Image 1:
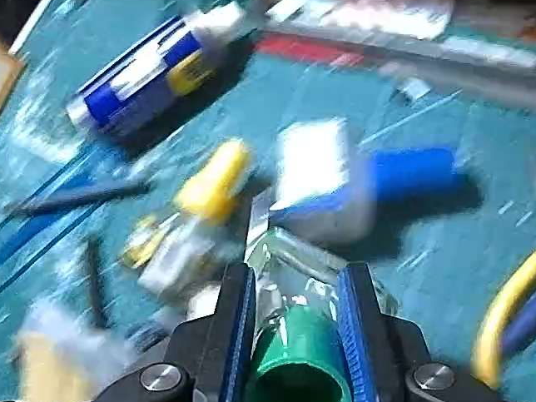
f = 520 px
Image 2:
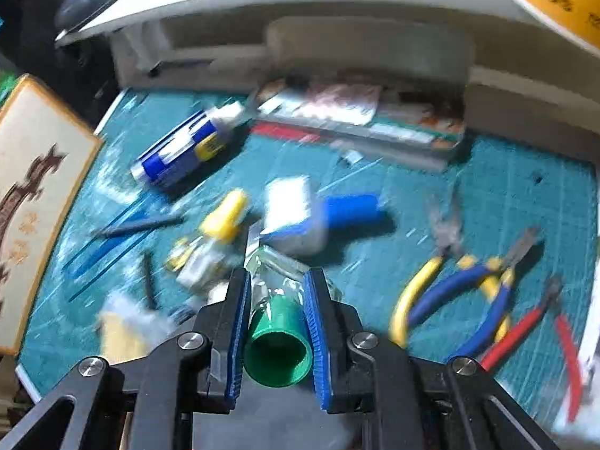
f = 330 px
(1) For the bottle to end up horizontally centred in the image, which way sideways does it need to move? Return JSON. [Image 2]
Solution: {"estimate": "right"}
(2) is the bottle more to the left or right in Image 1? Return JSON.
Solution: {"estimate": "left"}
